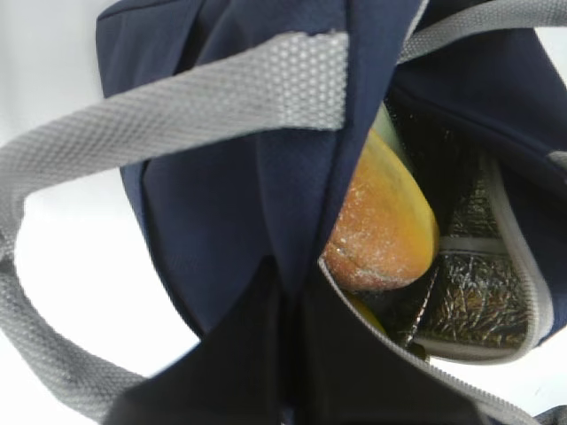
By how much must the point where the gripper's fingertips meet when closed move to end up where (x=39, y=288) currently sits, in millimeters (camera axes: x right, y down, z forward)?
(-149, 18, 143)

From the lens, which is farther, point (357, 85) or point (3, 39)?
point (3, 39)

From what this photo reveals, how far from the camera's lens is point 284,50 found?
0.294ft

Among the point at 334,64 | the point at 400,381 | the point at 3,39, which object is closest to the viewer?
the point at 400,381

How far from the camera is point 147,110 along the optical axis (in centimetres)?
9.3

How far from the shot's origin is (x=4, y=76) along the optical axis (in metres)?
0.245

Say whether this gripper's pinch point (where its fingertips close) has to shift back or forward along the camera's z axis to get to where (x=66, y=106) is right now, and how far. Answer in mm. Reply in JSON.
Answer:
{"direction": "forward", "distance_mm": 135}

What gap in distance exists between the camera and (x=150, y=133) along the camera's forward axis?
94mm

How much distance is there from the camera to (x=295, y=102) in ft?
0.308

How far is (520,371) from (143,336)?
309 millimetres

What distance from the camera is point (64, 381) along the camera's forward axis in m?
0.107

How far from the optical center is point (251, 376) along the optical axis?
0.207 feet

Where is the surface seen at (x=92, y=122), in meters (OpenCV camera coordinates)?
(-0.041, -0.016, 0.094)

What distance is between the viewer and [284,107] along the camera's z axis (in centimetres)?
9.4

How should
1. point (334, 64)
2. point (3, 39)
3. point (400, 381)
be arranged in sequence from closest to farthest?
point (400, 381)
point (334, 64)
point (3, 39)

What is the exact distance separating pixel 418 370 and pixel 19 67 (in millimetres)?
265

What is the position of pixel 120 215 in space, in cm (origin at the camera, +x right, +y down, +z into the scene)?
(-10.1, 1.1, 27.0)

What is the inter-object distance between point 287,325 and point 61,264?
21.3 centimetres

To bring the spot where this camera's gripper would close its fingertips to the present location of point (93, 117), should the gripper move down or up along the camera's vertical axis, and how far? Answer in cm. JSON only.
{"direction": "up", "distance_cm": 5.3}

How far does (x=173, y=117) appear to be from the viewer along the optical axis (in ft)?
0.305

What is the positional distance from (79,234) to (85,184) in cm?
3.0

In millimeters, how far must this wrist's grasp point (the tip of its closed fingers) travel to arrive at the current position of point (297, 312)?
23

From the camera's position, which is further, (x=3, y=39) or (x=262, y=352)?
(x=3, y=39)

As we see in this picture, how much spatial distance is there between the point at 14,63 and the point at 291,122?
0.724 ft

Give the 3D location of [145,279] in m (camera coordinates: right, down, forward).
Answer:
(-0.088, 0.052, 0.279)

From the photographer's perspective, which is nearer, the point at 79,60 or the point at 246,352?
the point at 246,352

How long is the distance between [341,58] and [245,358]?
0.062 metres
